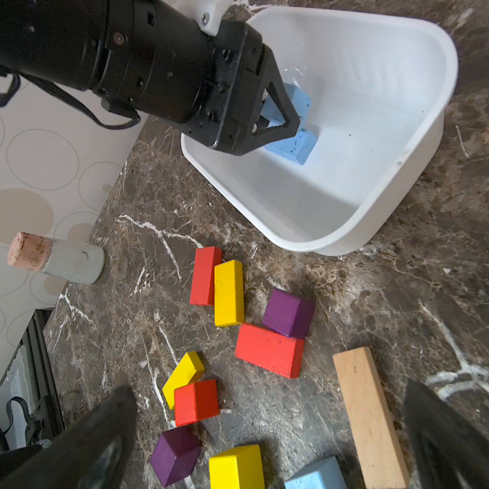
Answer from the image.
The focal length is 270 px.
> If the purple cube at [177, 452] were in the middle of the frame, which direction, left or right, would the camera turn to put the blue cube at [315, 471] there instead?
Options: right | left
right
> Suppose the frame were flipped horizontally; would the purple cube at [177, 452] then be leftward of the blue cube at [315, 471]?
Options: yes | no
no
